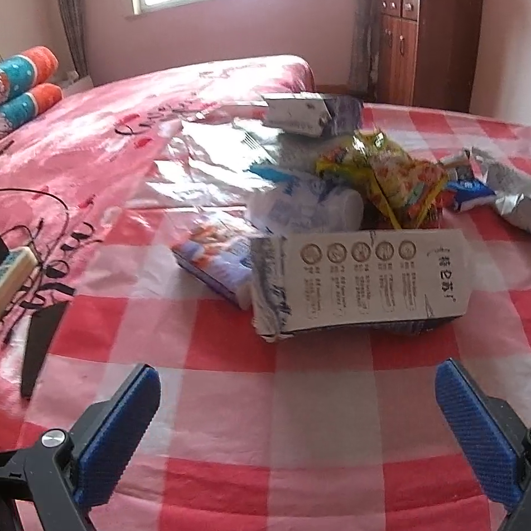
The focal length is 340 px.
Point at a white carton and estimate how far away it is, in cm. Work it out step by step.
Pixel: (386, 275)
Endpoints: (358, 231), (363, 324)
Span in pixels = √((363 − 358)² + (324 − 231)²) = 93 px
Physical span ≈ 5.2 cm
Distance from the camera = focal length × physical span / span in pixels = 340 × 5.2 / 93 = 19.0 cm
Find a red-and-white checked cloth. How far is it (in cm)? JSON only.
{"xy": [297, 484], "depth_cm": 14.6}
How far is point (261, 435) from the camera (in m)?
0.166
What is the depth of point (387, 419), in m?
0.168
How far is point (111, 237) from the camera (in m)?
0.283
